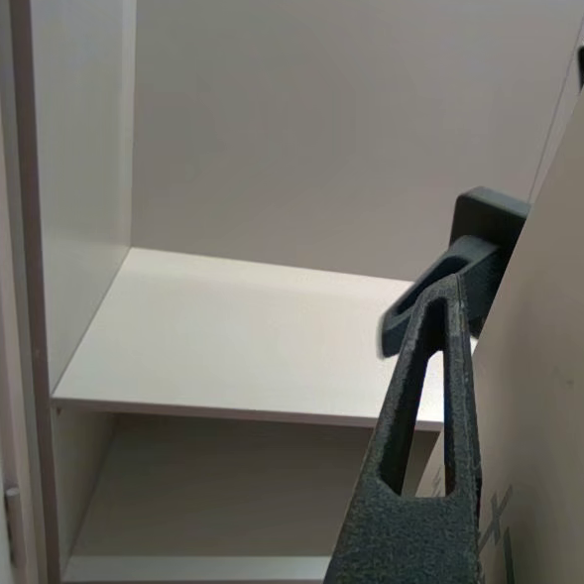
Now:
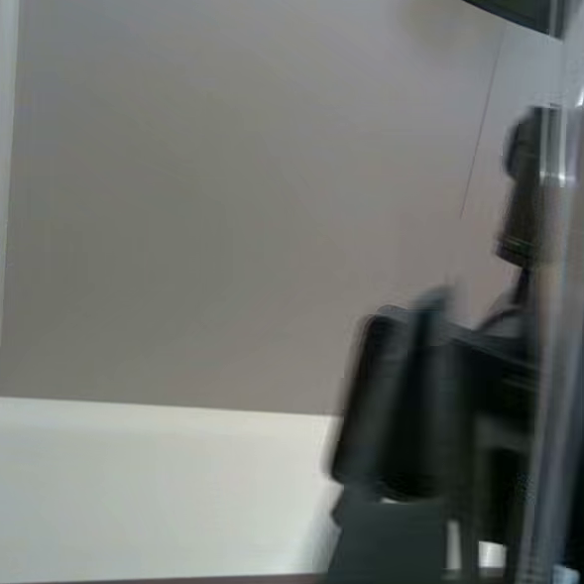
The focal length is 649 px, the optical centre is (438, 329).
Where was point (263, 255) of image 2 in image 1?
[367, 123]
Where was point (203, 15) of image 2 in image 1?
out of view
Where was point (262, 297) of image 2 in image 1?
[365, 166]
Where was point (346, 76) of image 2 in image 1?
out of view
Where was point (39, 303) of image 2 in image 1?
[164, 163]
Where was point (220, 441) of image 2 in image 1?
[324, 300]
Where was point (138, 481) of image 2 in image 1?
[255, 329]
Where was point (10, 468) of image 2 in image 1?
[149, 310]
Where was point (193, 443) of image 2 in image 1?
[301, 300]
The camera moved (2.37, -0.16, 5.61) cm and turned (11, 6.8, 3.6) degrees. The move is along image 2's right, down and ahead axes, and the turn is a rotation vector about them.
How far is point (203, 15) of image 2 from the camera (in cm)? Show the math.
Match in image 1: out of view, so can't triangulate
Estimated depth ≈ 97.7 cm
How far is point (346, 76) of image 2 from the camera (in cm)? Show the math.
Match in image 1: out of view, so can't triangulate
Estimated depth ≈ 107.2 cm
